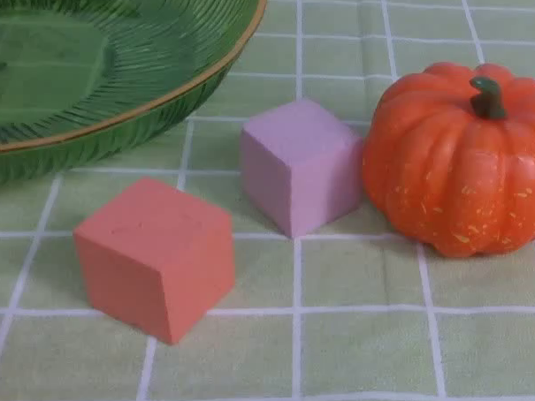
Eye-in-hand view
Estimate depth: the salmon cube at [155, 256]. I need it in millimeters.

Approximately 250 mm.

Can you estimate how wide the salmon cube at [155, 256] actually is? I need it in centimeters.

Approximately 5 cm.

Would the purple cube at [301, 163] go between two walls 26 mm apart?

No.

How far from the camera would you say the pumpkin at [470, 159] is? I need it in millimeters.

Approximately 277 mm.

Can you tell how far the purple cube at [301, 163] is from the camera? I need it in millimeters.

Approximately 290 mm.

